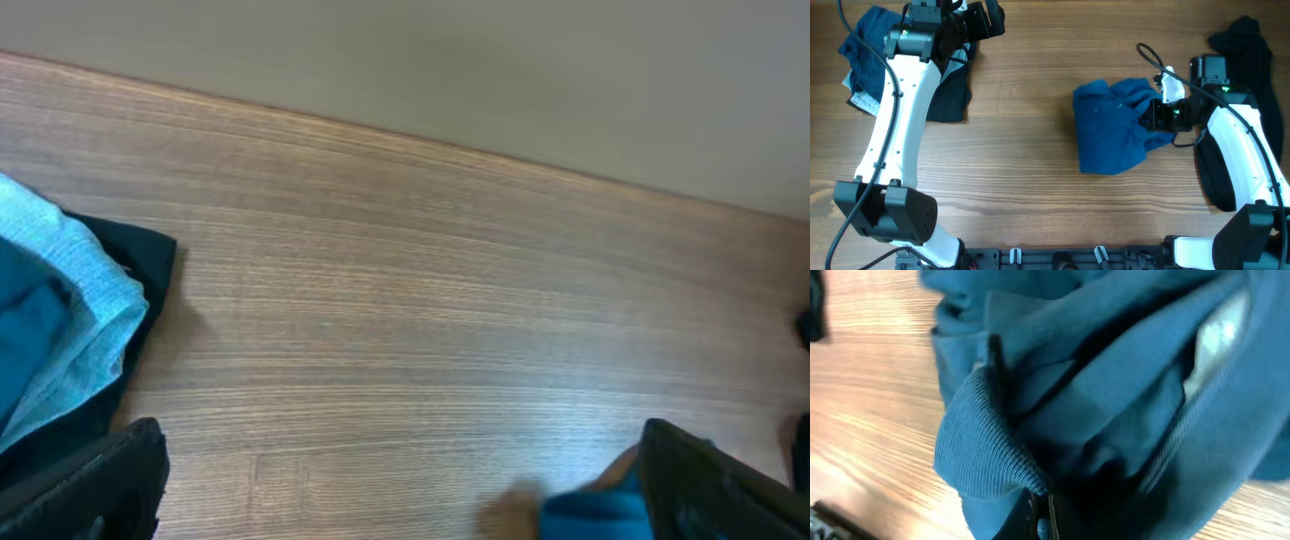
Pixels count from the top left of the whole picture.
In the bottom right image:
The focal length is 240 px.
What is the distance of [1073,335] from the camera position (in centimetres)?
16.8

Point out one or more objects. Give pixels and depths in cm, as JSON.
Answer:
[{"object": "blue shirt", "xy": [1095, 398], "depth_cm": 16.0}]

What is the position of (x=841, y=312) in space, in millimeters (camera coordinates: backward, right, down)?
(-354, -303, -135)

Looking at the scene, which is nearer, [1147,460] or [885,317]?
[1147,460]

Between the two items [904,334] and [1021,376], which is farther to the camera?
[904,334]

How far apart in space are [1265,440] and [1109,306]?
4.73 inches

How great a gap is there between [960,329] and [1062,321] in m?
0.112

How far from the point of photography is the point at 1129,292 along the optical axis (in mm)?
158

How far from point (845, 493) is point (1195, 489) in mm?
562

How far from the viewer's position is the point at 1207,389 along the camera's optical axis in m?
0.144

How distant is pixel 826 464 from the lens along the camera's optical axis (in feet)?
1.501

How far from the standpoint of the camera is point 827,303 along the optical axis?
366 millimetres

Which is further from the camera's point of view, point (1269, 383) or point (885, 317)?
point (885, 317)

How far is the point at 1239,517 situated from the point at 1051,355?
18.5cm

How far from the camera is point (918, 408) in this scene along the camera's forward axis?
0.315 metres

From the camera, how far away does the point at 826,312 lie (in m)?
0.371

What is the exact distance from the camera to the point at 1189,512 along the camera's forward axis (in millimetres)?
147

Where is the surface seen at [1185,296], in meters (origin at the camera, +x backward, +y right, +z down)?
(-0.149, 0.085, -0.066)
